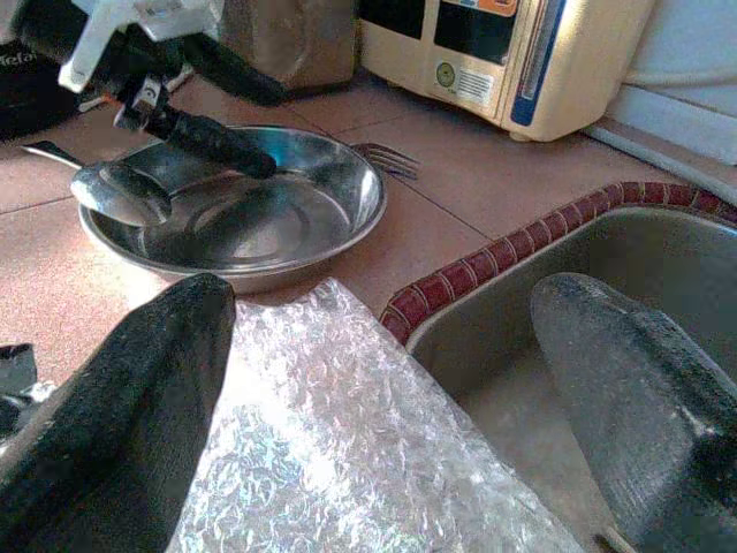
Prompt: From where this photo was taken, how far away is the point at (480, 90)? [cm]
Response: ~37.0 centimeters

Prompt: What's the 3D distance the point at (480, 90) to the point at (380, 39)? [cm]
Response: ~12.4 centimeters

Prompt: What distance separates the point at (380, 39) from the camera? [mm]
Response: ~433 millimeters

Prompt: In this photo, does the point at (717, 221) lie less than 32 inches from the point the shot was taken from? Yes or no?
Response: yes

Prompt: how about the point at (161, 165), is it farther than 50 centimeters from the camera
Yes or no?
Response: no

